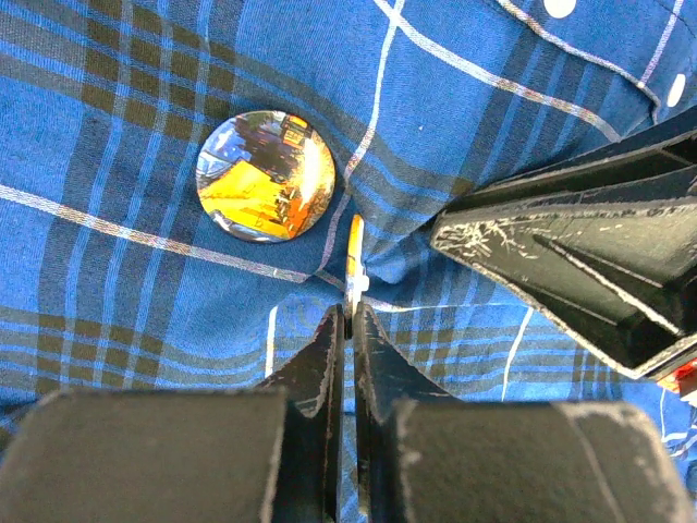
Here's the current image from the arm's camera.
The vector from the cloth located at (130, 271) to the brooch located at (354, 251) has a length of 7.0 centimeters.
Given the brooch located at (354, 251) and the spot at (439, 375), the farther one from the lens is the spot at (439, 375).
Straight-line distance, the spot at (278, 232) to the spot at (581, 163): 10.3 centimeters.
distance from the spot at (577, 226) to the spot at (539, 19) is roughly 7.5 centimeters
